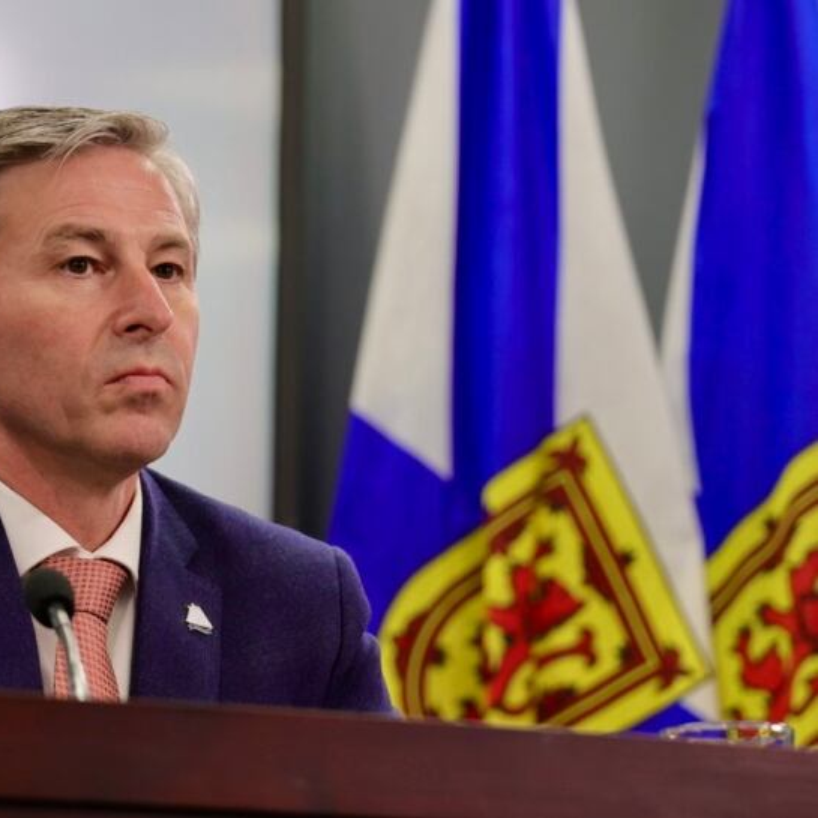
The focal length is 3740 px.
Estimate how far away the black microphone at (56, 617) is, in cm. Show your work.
Edge pixels: (39, 565), (84, 701)
Actual size across the view ≈ 13.8 cm
Size in the image = √((84 − 39)² + (701 − 565)²) = 143 px
Depth = focal length × actual size / size in the image = 3740 × 13.8 / 143 = 360.9 cm
